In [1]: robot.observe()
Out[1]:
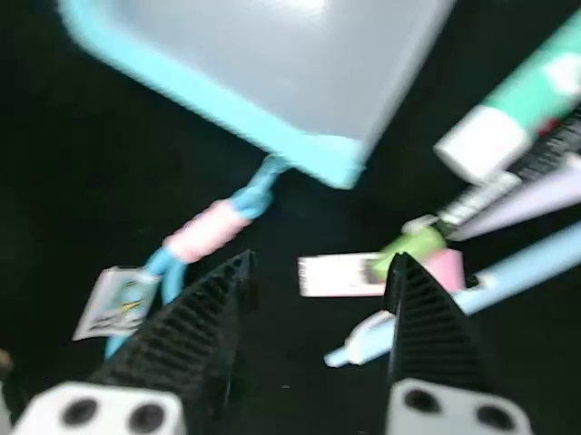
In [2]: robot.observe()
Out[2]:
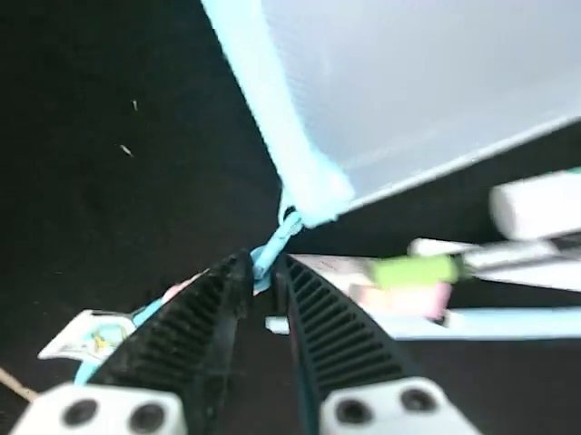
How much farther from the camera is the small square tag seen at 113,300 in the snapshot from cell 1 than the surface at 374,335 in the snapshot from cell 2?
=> 89 mm
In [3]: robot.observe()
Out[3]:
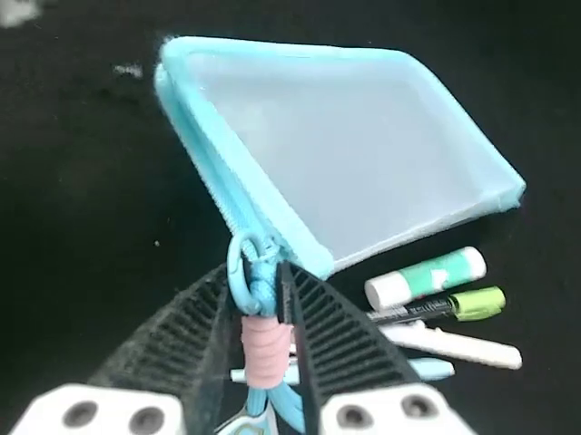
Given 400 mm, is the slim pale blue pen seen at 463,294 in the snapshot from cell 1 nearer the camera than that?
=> Yes
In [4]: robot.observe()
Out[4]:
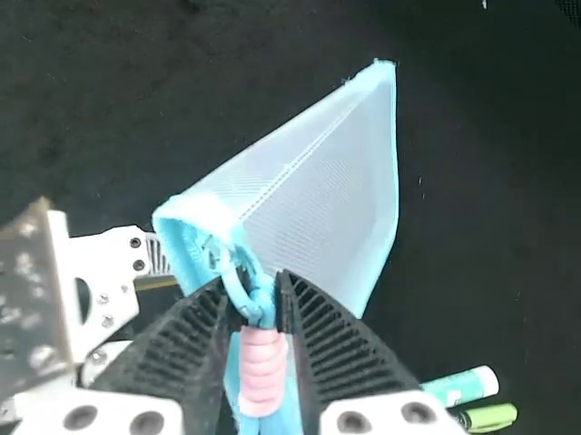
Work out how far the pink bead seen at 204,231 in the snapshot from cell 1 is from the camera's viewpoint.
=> Approx. 179 mm
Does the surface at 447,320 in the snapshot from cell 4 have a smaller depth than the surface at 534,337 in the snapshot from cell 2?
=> No
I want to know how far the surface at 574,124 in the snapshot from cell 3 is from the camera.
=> Approx. 322 mm
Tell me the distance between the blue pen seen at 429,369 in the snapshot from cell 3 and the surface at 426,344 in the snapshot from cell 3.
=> Approx. 16 mm
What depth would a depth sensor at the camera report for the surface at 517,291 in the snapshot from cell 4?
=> Approx. 323 mm
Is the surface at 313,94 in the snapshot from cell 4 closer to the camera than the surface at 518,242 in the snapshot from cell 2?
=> No
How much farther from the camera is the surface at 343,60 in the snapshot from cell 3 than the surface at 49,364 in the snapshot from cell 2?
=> 90 mm
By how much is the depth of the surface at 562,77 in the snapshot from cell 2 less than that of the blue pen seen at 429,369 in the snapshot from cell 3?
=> 137 mm
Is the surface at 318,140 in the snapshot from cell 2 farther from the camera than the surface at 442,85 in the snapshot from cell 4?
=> No
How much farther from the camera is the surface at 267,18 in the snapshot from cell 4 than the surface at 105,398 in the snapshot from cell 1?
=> 251 mm
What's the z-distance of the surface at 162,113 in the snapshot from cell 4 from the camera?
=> Approx. 313 mm
